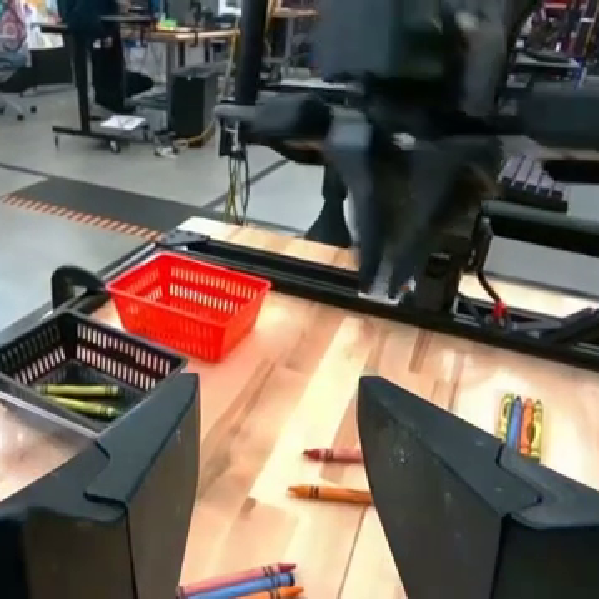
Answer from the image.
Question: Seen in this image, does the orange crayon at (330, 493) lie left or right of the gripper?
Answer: right

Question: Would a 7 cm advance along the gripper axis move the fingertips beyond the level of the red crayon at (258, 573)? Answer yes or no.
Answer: No.

